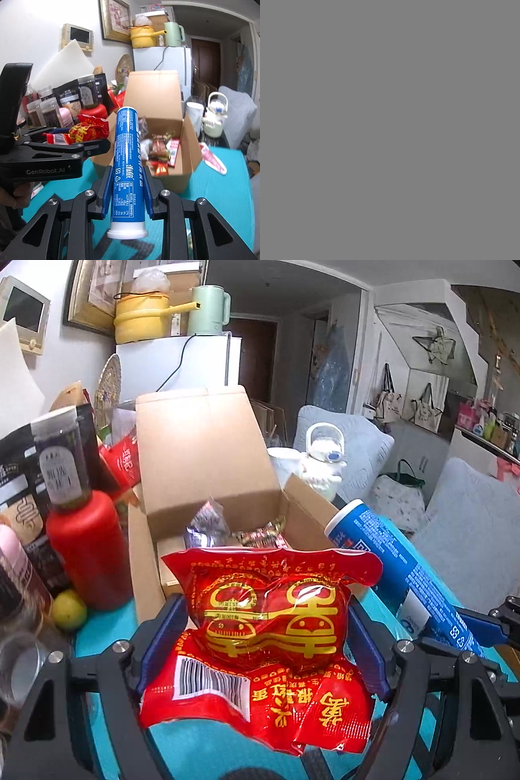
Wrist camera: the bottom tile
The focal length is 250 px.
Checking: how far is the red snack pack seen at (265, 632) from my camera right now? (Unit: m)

Approximately 0.081 m

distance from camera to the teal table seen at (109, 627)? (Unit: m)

Approximately 0.269 m

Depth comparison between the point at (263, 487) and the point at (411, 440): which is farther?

The point at (411, 440)

